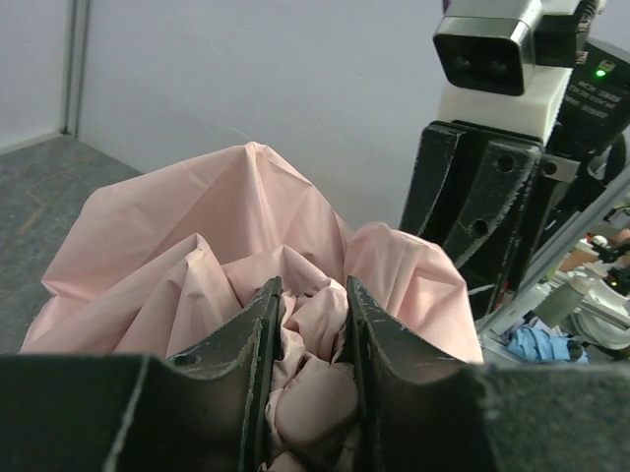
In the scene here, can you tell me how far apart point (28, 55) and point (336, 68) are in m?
0.551

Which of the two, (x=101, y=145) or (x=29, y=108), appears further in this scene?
(x=101, y=145)

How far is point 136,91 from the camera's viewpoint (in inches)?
31.03

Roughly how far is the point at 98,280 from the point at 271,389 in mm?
178

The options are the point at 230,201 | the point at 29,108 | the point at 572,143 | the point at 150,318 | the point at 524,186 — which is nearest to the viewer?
the point at 150,318

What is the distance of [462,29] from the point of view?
0.557 feet

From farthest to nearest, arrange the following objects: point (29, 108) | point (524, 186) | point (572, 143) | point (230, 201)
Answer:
point (29, 108)
point (572, 143)
point (230, 201)
point (524, 186)

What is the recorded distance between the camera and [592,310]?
0.991m

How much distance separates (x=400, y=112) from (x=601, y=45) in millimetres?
513

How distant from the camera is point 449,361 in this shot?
72 millimetres

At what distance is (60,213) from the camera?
63.8 cm

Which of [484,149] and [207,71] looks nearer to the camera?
[484,149]

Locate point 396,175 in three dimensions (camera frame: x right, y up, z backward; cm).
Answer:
(14.9, 12.2, -76.6)

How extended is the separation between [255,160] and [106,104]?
2.542 ft

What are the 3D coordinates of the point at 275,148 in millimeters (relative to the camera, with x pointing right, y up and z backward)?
(-94, 180, -789)

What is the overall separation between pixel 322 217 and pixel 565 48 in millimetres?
138

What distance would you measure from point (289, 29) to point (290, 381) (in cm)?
70.0

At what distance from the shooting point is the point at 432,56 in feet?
2.136

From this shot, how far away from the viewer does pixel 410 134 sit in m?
0.721

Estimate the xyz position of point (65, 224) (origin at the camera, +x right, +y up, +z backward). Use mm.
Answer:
(-417, 20, -623)

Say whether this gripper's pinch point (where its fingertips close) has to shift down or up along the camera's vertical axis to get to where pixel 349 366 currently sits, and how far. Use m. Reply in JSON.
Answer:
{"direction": "down", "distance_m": 0.017}

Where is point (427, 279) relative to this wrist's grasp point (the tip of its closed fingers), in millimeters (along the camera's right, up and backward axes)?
(49, 1, -22)

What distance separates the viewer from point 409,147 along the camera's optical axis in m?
0.733

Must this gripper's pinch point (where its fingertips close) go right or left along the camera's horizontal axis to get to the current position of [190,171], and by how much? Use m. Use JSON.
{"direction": "left", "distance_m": 0.072}

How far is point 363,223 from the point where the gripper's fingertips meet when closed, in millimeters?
690

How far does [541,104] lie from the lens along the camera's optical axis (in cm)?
18.1

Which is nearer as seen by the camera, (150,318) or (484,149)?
(150,318)
